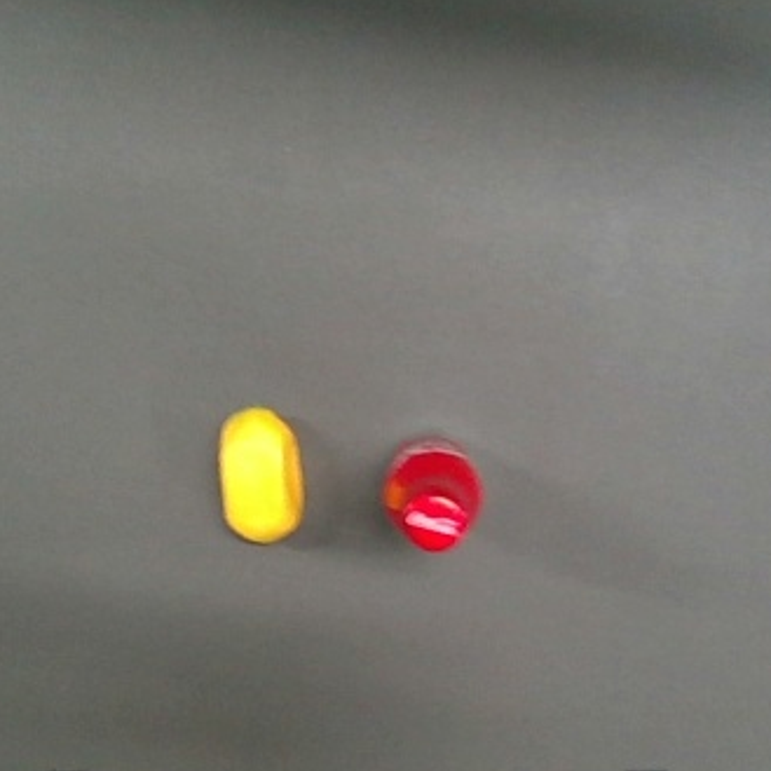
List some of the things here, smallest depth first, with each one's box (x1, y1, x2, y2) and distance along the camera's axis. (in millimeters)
- red bottle: [384, 438, 483, 553]; 402 mm
- yellow oval object: [218, 408, 305, 544]; 530 mm

